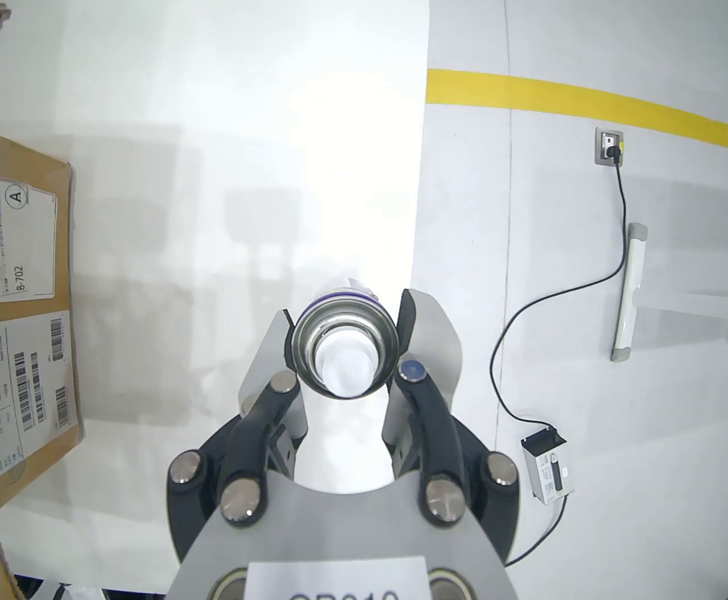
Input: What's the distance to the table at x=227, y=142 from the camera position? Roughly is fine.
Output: Roughly 0.20 m from the viewpoint.
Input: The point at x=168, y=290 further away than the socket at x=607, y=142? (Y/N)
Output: N
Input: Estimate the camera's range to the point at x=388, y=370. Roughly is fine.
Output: The point at x=388, y=370 sits about 0.10 m away.
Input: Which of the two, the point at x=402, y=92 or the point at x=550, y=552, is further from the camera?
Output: My answer is the point at x=550, y=552.
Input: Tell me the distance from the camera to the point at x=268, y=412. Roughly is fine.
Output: Looks like 0.08 m.
